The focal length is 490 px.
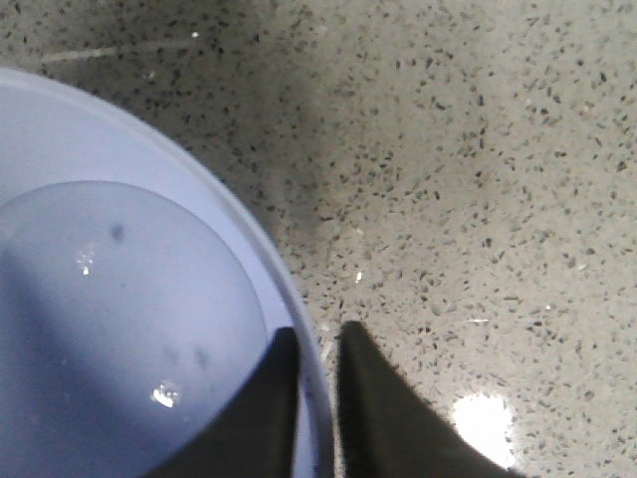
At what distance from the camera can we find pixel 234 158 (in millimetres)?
164

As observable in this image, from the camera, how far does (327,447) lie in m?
0.10

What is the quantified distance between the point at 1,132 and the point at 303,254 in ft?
0.30

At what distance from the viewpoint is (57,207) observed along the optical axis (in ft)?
0.47

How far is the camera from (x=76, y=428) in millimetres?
151

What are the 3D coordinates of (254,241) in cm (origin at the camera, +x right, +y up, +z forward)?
(-2.1, -0.4, 15.3)

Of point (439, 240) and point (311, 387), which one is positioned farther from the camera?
point (439, 240)

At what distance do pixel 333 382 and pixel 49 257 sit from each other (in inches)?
3.88

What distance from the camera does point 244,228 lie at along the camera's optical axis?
0.498 ft

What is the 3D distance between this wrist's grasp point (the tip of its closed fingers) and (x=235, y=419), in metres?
0.04

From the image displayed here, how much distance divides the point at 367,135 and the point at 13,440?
0.476 feet

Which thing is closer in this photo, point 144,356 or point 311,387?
point 311,387

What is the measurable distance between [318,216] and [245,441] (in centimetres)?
10.2

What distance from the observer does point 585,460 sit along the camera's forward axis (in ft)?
0.55

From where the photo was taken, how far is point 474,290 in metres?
0.16

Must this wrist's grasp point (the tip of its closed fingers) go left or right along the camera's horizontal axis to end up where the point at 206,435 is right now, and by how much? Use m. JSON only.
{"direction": "left", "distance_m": 0.017}

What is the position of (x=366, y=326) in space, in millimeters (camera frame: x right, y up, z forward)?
(15, -33, 167)

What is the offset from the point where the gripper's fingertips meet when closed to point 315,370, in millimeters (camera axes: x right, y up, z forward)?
(-2, 0, -9)

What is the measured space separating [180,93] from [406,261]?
94mm

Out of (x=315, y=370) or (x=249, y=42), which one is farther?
(x=249, y=42)

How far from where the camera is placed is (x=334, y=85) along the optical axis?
0.531ft

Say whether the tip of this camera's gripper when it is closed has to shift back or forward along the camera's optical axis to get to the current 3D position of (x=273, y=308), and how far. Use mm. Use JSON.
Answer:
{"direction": "forward", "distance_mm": 29}

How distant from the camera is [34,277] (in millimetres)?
148

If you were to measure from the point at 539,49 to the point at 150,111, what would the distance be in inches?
5.08

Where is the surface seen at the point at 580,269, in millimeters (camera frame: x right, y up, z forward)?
(86, -13, 163)
